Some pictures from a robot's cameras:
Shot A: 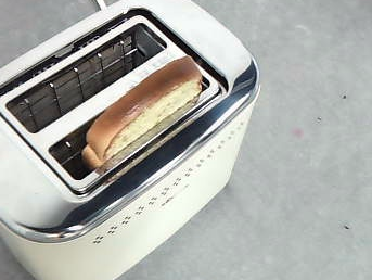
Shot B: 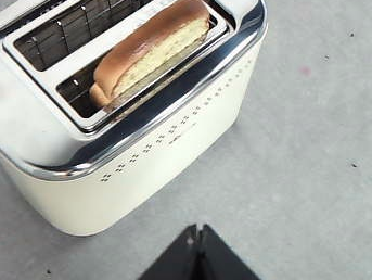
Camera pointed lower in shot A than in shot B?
no

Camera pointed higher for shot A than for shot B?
yes

